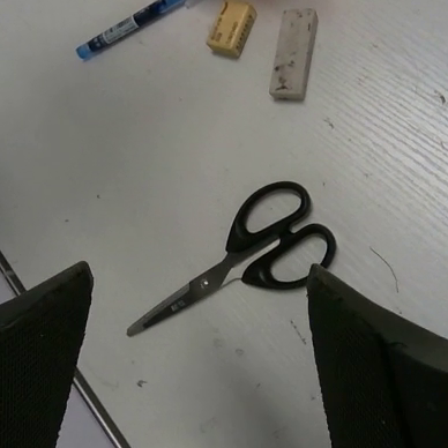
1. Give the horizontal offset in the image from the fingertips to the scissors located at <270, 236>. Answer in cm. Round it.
4 centimetres to the right
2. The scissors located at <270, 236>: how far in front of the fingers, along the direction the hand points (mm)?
About 86 millimetres
